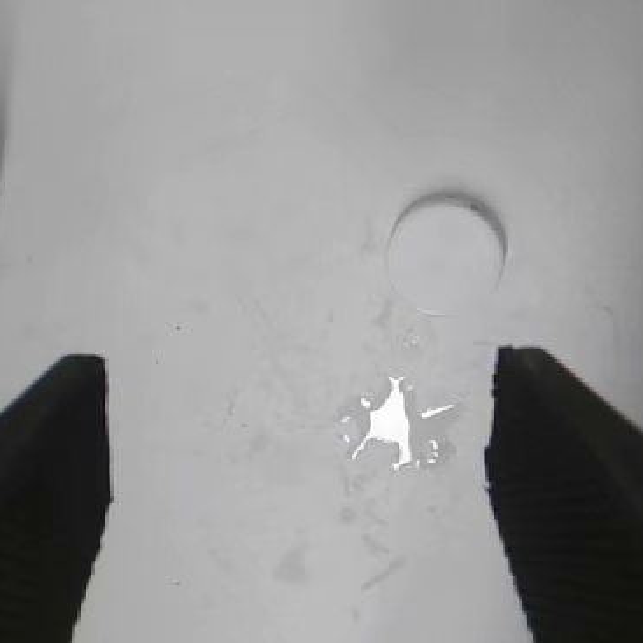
(1) After going 4 in forward, am I still short of the cap @ (447,258)?
A: Yes
B: No
Solution: A
(2) do i go right to grab the cap @ (447,258)?
A: Yes
B: No
Solution: A
